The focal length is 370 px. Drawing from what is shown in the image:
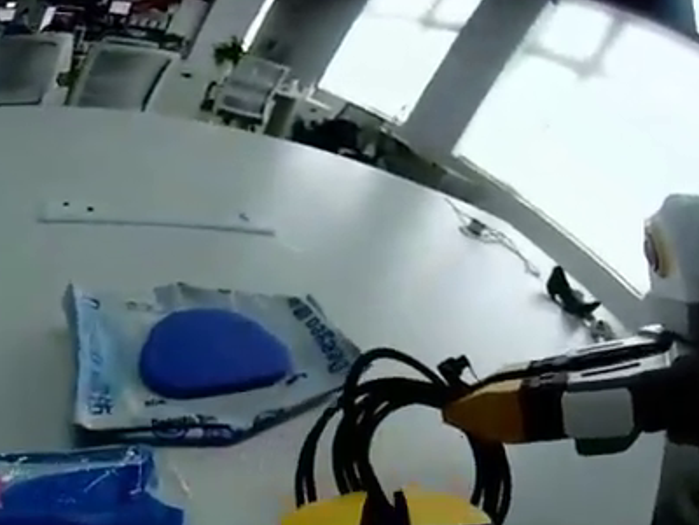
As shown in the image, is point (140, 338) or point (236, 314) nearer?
point (140, 338)

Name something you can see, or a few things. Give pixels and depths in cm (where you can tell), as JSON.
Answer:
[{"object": "white table", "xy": [6, 167]}, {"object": "coiled black cable", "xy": [364, 413]}, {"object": "thin white strip", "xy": [154, 223], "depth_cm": 36.7}, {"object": "clear packet", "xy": [208, 354]}]

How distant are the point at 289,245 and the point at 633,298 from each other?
6.706 feet

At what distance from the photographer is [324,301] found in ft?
1.24

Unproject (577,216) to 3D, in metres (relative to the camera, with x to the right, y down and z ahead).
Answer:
(1.387, -0.348, 1.978)

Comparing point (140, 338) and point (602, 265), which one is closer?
point (140, 338)

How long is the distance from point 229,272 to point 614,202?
2266mm

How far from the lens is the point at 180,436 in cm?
17.6

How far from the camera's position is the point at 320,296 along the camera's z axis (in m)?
0.38

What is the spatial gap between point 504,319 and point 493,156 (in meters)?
2.22

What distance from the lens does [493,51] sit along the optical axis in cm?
249.1

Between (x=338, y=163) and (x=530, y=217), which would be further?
(x=530, y=217)

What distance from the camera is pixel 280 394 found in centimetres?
23.6

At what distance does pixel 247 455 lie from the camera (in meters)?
0.19

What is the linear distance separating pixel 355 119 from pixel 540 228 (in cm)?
160.3

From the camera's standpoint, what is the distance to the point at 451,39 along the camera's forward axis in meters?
2.85

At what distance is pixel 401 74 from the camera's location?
3247mm

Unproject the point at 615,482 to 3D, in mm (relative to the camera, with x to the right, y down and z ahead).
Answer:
(340, 260, 316)
